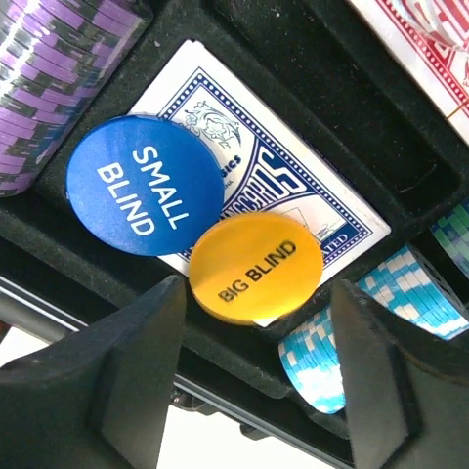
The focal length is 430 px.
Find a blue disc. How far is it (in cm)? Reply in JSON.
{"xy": [143, 170], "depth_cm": 13.0}
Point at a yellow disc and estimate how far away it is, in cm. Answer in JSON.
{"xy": [255, 268], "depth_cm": 15.1}
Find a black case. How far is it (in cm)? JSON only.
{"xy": [301, 49], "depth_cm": 13.4}
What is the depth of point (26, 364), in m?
0.07
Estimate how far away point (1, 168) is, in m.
0.12
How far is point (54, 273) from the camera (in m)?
0.14
